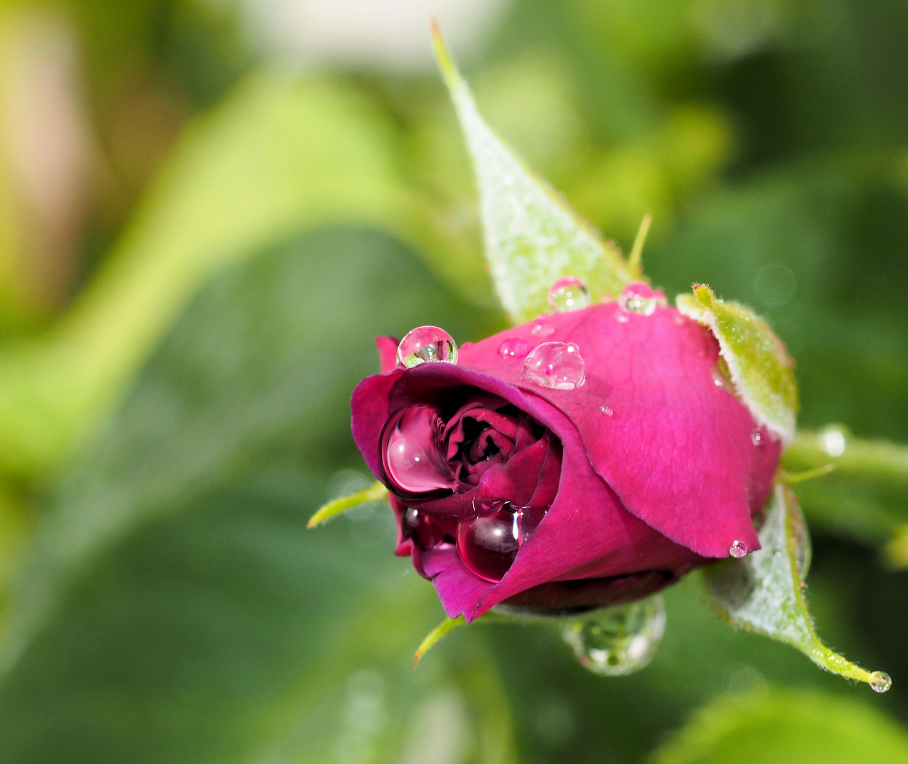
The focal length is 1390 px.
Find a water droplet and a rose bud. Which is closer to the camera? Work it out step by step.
Water droplet: at (619, 637), depth ~ 10.5 cm
Rose bud: at (566, 458), depth ~ 8.3 cm
Depths: 8.3 < 10.5
Answer: rose bud
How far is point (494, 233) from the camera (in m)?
0.105
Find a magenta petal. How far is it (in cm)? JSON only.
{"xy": [653, 421], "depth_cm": 8.9}
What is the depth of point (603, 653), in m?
0.106
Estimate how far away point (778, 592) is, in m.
0.093
